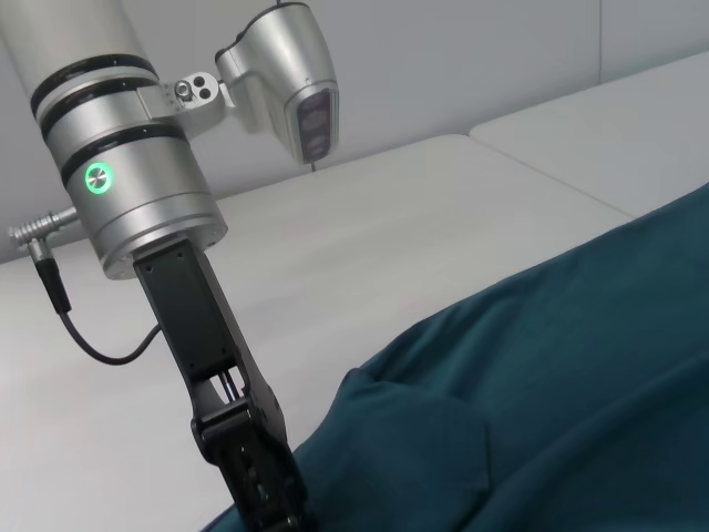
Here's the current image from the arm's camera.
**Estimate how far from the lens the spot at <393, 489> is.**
33.1 cm

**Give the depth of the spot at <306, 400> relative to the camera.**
42.0 cm

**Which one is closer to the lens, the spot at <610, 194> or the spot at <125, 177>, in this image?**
the spot at <125, 177>

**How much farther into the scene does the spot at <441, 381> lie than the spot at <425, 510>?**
8.0 cm

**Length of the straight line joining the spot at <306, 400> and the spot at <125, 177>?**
19.1 cm

